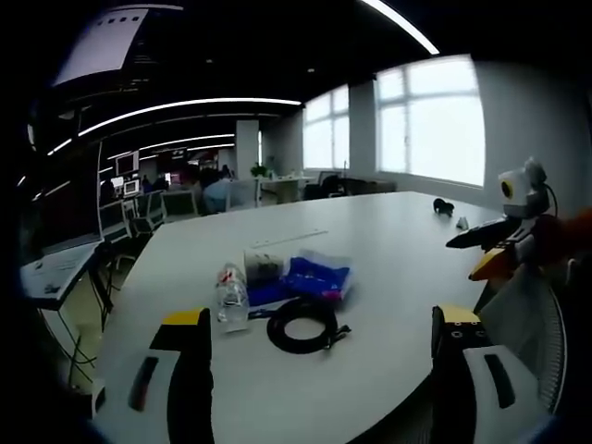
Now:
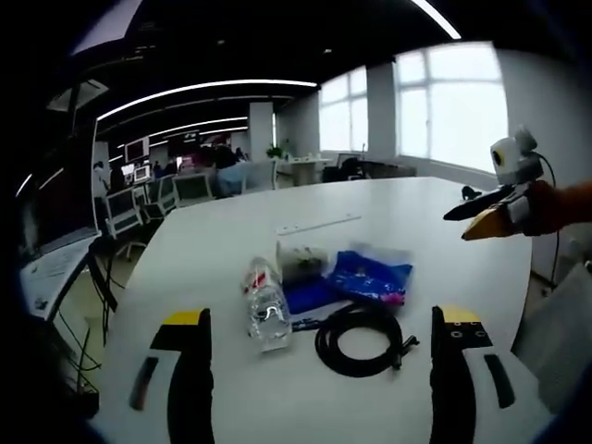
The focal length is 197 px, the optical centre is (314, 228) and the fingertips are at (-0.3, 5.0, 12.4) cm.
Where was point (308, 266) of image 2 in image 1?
[267, 270]
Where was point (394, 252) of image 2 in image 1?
[340, 258]
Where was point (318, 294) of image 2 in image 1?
[276, 292]
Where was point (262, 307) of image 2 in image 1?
[228, 298]
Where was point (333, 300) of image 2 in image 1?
[286, 296]
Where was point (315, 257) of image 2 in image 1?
[273, 262]
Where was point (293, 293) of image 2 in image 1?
[256, 291]
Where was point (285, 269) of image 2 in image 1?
[248, 271]
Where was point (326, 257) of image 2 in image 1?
[283, 262]
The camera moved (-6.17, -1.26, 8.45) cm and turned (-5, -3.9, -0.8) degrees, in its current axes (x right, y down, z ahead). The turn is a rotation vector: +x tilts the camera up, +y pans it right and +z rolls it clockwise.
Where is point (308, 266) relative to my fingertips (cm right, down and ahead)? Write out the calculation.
Match in image 1: (267, 270)
Lens distortion: too large to triangulate
Depth ≈ 31.9 cm
Right of the camera ≈ -1.0 cm
Down from the camera ≈ 6.4 cm
Offset = (right, down, depth) − fingertips = (-1.0, 6.4, 31.9) − (-0.3, 5.0, 12.4) = (-0.7, 1.4, 19.5) cm
Would the fingertips close on that exact spot? no
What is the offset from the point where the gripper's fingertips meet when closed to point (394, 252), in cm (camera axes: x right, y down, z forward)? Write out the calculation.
Match in image 1: (340, 258)
Lens distortion: too large to triangulate
Depth ≈ 31.3 cm
Right of the camera ≈ 13.5 cm
Down from the camera ≈ 4.1 cm
Offset = (right, down, depth) − fingertips = (13.5, 4.1, 31.3) − (-0.3, 5.0, 12.4) = (13.8, -0.9, 18.9) cm
Would the fingertips close on that exact spot? no
